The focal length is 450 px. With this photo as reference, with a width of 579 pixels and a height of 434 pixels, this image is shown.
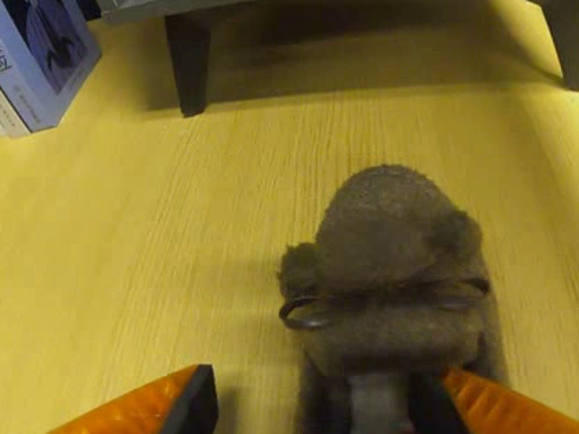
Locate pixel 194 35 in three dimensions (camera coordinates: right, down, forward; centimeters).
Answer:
(-7.8, -16.4, 32.8)

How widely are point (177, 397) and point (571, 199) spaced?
9.12 inches

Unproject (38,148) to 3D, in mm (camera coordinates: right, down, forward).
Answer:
(-249, -72, 393)

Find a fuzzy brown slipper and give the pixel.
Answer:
(387,318)

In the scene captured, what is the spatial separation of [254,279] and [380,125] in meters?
0.15

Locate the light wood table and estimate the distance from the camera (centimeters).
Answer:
(80, 249), 29.4 centimeters

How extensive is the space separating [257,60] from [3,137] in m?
0.30

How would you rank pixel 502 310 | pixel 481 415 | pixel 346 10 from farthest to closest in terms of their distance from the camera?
pixel 346 10
pixel 502 310
pixel 481 415

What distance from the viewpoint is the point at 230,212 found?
11.19 inches

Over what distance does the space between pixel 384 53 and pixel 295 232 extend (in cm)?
20.6

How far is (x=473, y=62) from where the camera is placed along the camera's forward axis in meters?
0.32

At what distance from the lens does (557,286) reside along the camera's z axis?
0.647ft

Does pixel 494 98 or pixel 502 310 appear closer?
pixel 502 310

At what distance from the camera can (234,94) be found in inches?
14.34

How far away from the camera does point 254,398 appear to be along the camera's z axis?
0.675 feet

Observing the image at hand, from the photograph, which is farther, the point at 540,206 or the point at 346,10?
the point at 346,10

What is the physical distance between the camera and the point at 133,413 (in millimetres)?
113

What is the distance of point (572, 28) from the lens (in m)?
0.25

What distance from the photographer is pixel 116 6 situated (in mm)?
257
